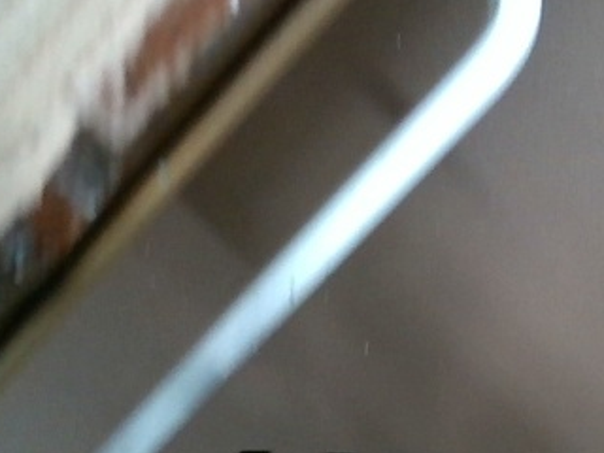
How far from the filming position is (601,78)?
0.837ft

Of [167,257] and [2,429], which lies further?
[2,429]

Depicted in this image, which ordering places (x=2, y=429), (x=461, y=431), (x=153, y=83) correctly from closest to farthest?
(x=153, y=83) → (x=461, y=431) → (x=2, y=429)

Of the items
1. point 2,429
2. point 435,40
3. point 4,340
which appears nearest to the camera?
point 4,340

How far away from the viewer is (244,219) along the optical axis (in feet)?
0.926

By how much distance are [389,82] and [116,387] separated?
16.4cm

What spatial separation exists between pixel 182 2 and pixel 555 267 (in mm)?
213

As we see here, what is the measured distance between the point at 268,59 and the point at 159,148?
0.87 inches

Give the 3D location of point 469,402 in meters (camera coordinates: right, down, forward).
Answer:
(0.065, 0.069, 0.282)

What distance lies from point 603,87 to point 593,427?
0.425 feet

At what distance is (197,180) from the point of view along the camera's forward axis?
11.09 inches

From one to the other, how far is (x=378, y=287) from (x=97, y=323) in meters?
0.114

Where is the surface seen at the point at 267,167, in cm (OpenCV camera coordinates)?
(-1.3, -2.2, 27.7)

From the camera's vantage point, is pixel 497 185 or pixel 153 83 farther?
pixel 497 185

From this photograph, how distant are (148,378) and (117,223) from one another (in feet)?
0.626

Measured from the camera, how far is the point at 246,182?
27.9 centimetres

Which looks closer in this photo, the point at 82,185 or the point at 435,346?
the point at 82,185

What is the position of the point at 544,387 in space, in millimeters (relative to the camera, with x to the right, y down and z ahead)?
(94, 62, 277)

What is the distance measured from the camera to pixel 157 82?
3.66 inches

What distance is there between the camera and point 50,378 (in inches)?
12.00

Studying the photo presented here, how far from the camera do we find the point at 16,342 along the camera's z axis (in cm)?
12.4

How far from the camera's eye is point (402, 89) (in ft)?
0.871

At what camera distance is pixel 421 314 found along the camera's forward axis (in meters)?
0.279
